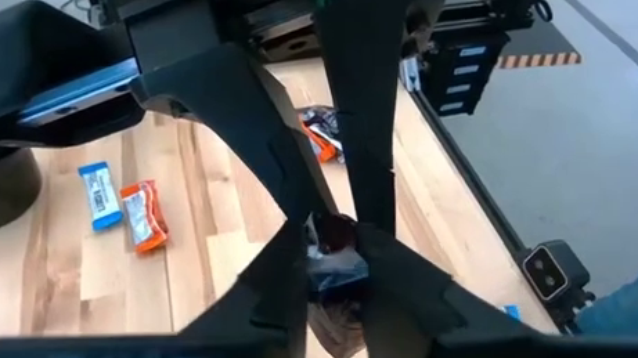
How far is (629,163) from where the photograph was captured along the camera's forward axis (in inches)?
68.84

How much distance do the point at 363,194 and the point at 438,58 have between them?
72.6cm

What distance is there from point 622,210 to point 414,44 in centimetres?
180.1

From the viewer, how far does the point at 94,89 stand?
4.88 inches

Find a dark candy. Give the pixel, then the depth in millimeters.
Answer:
[332, 259], 98 millimeters

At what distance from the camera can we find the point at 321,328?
0.332ft

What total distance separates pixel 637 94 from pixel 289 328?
95.30 inches

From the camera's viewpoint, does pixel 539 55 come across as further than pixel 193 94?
Yes

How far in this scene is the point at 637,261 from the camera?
148.4 cm

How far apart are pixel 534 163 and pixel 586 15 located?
1.190m

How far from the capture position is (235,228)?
0.496m

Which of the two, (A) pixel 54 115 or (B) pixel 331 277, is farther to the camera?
(A) pixel 54 115

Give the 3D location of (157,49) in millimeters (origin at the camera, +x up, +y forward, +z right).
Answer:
(31, 105, -39)

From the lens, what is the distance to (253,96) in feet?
0.342

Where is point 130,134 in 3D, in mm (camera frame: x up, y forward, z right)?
(58, 569, -246)

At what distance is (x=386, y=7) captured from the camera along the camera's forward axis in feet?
0.316

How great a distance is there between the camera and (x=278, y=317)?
0.063m

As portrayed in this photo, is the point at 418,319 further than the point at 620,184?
No
